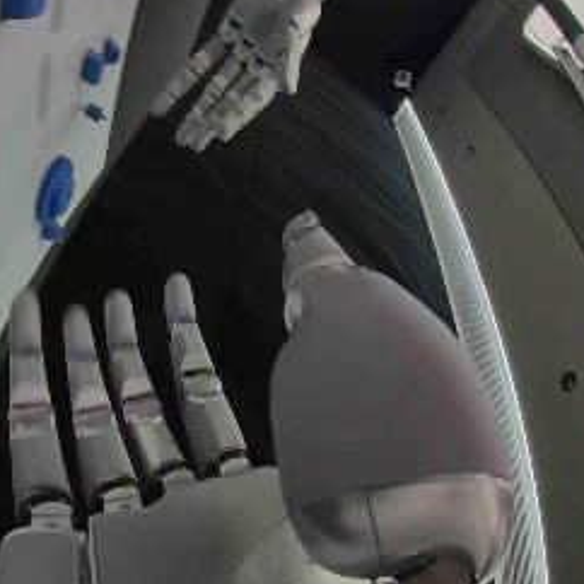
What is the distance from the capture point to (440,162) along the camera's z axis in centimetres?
211.2

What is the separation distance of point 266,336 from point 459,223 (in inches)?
58.81

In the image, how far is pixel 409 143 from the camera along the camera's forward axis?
7.588 feet

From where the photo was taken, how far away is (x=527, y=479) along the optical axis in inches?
46.52

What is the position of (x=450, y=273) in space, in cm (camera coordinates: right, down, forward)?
(92.3, -8.0, 178.2)

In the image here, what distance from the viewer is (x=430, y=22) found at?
225.3cm

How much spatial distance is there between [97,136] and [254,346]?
632mm

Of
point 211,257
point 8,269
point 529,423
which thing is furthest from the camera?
point 529,423

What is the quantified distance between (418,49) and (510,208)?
149.6 centimetres

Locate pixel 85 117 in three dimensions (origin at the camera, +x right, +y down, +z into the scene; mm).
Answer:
(-223, -155, 289)

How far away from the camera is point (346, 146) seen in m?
1.759

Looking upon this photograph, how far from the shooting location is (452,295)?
1.738 m

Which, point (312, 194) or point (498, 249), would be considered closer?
point (312, 194)

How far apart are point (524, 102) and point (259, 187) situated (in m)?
1.645

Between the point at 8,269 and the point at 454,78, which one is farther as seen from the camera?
the point at 454,78

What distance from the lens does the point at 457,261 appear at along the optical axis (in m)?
1.767

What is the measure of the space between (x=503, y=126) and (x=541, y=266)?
0.767 metres

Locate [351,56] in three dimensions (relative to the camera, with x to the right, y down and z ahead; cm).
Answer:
(51.1, -152.2, 236.4)

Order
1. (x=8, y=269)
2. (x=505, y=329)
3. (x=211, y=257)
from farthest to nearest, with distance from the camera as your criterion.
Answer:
(x=505, y=329) > (x=211, y=257) > (x=8, y=269)

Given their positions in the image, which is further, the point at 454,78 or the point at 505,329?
the point at 454,78

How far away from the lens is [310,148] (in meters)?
1.525

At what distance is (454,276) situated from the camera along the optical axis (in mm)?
1757

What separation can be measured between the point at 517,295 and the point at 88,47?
1.822m
